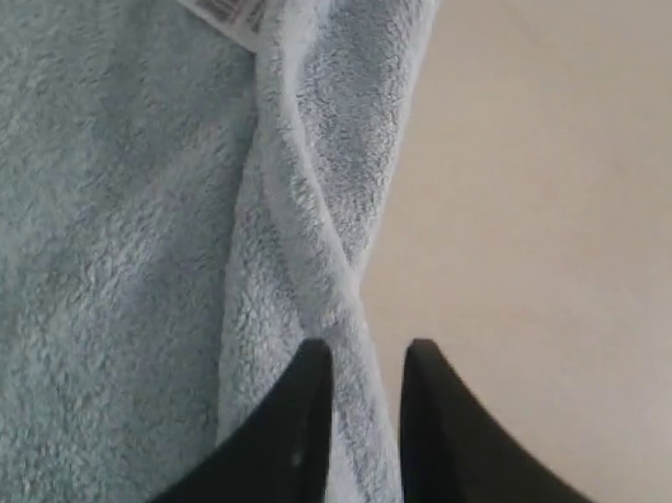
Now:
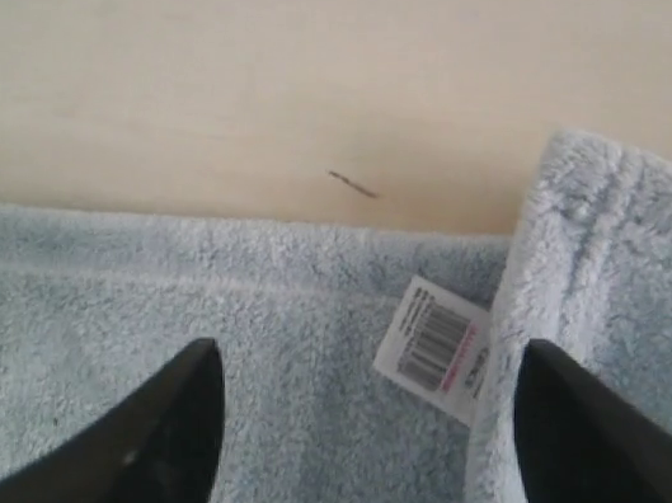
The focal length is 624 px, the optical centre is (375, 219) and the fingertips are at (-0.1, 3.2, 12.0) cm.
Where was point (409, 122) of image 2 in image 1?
out of view
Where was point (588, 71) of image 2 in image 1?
out of view
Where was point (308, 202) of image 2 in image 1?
out of view
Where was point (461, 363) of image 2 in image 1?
[244, 6]
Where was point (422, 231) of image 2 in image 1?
out of view
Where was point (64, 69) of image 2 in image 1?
out of view
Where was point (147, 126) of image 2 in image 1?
out of view
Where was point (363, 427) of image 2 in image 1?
[164, 40]
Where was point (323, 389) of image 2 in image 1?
[131, 7]
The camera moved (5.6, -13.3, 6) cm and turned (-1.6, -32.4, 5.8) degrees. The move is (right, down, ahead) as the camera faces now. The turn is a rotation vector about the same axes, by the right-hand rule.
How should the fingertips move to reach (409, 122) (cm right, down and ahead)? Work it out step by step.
In image 1: out of view, so can't triangulate
Depth by eye ≈ 19.1 cm
Right of the camera = (x − centre x) × depth / focal length = (409 − 375) × 19.1 / 624 = 1.0 cm
Down from the camera = (y − centre y) × depth / focal length = (122 − 219) × 19.1 / 624 = -3.0 cm
From the fingertips = (right, down, depth) − fingertips = (1.0, -3.0, 19.1) − (-0.1, 3.2, 12.0) = (1.1, -6.2, 7.1) cm
Between the fingers? no
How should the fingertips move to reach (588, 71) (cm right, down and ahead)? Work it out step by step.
In image 1: out of view, so can't triangulate
Depth by eye ≈ 18.1 cm
Right of the camera = (x − centre x) × depth / focal length = (588 − 375) × 18.1 / 624 = 6.2 cm
Down from the camera = (y − centre y) × depth / focal length = (71 − 219) × 18.1 / 624 = -4.3 cm
From the fingertips = (right, down, depth) − fingertips = (6.2, -4.3, 18.1) − (-0.1, 3.2, 12.0) = (6.3, -7.5, 6.1) cm
Between the fingers? no
